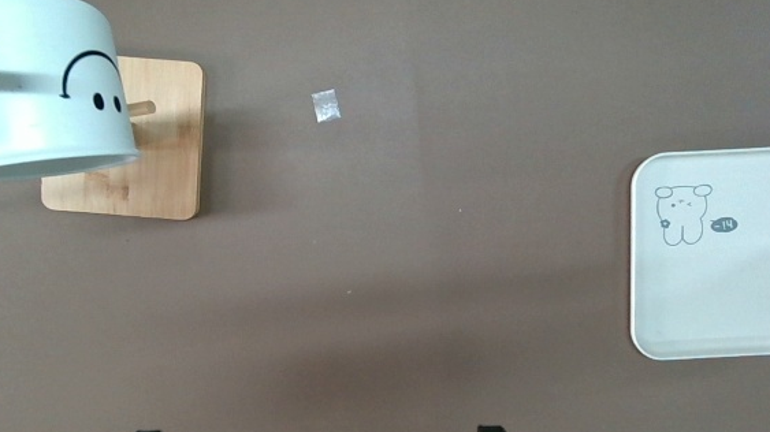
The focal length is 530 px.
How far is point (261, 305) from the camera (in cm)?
56.7
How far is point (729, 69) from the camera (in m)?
0.540
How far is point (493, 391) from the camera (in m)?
0.575
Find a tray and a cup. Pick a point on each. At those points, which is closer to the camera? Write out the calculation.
Tray: pixel (710, 233), depth ≈ 55.5 cm
Cup: pixel (34, 110), depth ≈ 26.3 cm
Depths: 26.3 < 55.5
Closer to the camera: cup
